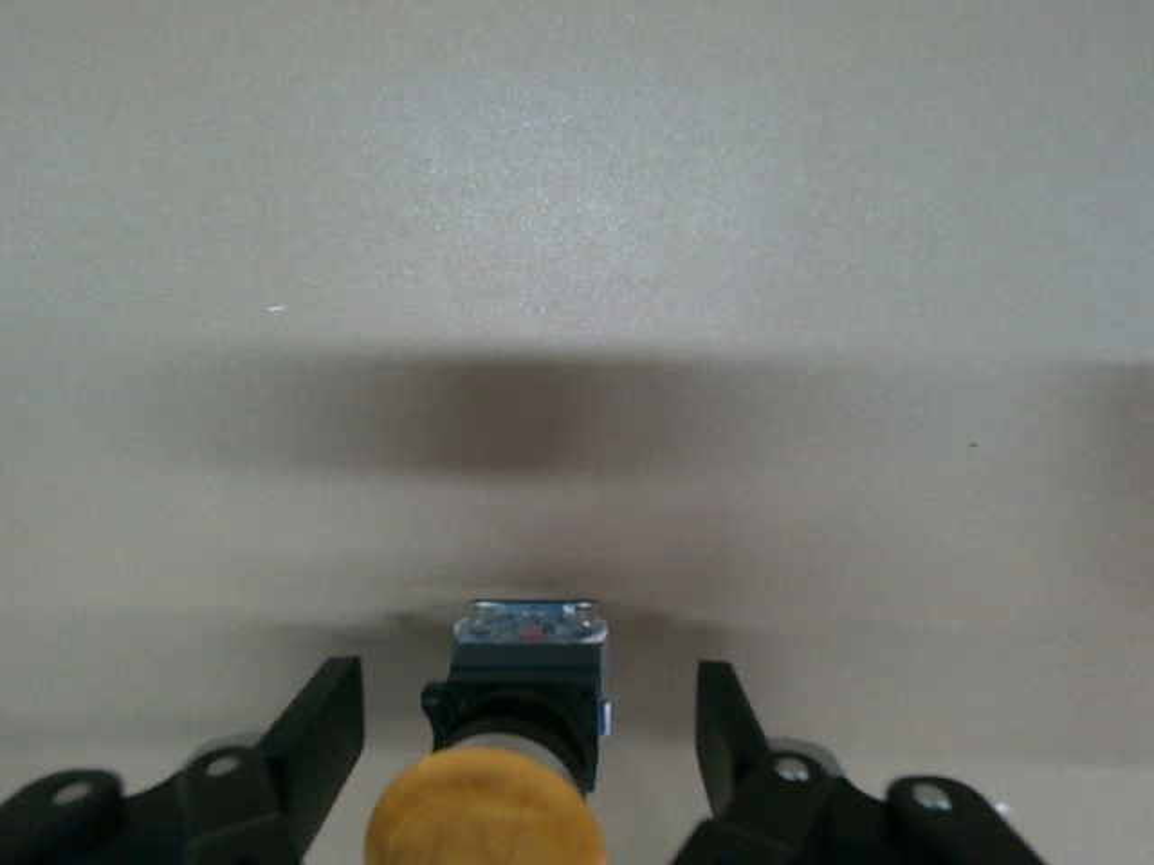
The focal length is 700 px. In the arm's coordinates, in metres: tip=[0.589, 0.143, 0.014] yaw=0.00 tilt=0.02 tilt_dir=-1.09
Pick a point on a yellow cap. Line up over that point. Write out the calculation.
Yellow cap: pixel (471, 806)
Spot straight below the gripper: (539, 650)
Error right in the image ≈ -0.007 m
Error up in the image ≈ 0.013 m (measured in the arm's xy plane; from this camera angle, the point appears below the landing spot)
Image right, in the arm's axes = (cos(yaw), sin(yaw)) = (cos(0.00), sin(0.00)) = (1.000, 0.000)
Image up, in the arm's axes = (-sin(yaw), cos(yaw)) = (0.000, 1.000)
Move = error right * image right + error up * image up = -0.007 * (1.000, 0.000) + 0.013 * (0.000, 1.000) = (-0.007, 0.013) m
Goal = tip + move = (0.589, 0.143) + (-0.007, 0.013) = (0.582, 0.156) m
Length of the move = sqrt((-0.007)^2 + 0.013^2) = 0.015 m
Already lined up (within 0.02 m)? 0.015 < 0.02, so yes
